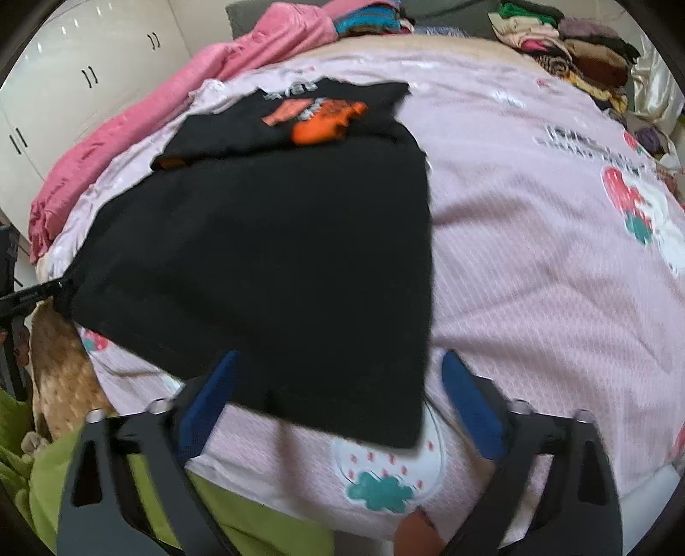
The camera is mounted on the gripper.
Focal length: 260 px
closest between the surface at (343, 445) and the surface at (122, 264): the surface at (343, 445)
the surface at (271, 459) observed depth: 11.0 cm
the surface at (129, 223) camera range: 23.0 cm
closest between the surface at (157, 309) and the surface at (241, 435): the surface at (241, 435)
